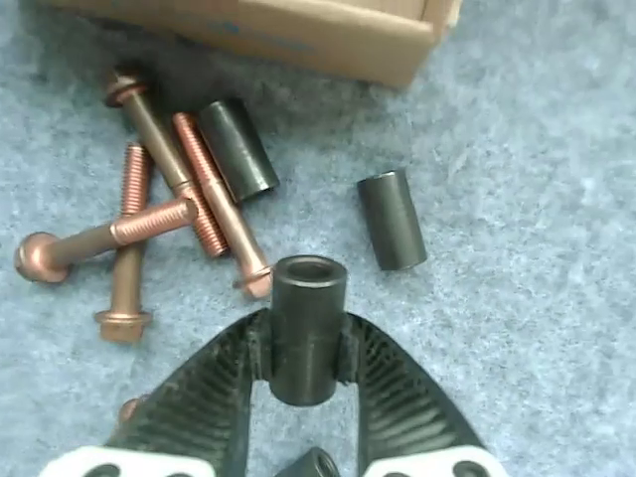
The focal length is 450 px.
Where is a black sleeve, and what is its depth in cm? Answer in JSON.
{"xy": [309, 324], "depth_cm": 10.7}
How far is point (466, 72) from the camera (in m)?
0.16
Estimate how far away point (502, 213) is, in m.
0.17
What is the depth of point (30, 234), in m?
0.18
